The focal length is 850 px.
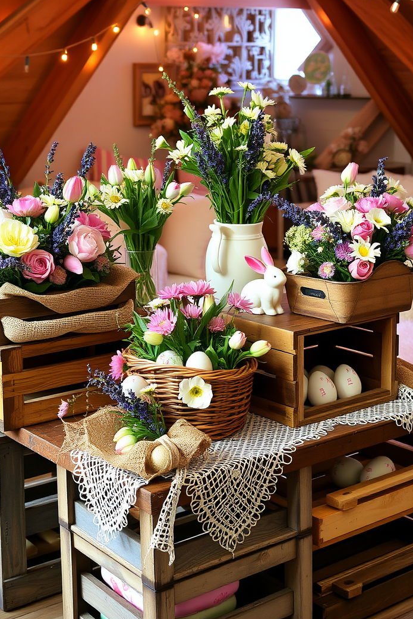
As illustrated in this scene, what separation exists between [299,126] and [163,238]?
2780 mm

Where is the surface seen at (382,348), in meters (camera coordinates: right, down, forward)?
(0.43, 0.09, 2.05)

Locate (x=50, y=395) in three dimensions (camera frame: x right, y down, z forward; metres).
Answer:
(-0.37, 0.21, 2.03)

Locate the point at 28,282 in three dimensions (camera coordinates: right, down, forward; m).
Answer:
(-0.41, -0.06, 1.94)

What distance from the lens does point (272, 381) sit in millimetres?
1901

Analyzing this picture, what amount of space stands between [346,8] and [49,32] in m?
2.24

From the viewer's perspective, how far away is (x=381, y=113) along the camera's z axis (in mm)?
6162

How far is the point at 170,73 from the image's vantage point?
19.1 feet

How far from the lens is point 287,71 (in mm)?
6708

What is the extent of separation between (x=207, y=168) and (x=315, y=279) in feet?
1.27

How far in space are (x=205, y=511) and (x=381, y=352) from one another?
0.63 meters

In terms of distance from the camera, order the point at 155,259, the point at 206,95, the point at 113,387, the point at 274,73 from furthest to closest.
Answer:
1. the point at 274,73
2. the point at 206,95
3. the point at 155,259
4. the point at 113,387

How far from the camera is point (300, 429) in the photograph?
1.87 meters

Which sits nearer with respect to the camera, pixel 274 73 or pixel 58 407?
pixel 58 407

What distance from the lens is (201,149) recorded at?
199 centimetres

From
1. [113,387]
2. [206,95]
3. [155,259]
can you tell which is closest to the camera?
[113,387]

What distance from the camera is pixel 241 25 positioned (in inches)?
248

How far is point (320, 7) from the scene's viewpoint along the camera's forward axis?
533 cm

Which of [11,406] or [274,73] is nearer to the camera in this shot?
[11,406]

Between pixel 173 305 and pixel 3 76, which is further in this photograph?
pixel 3 76

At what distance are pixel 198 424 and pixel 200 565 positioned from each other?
0.28 metres

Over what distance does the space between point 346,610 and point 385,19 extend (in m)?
3.78

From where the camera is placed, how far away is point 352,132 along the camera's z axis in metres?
6.03
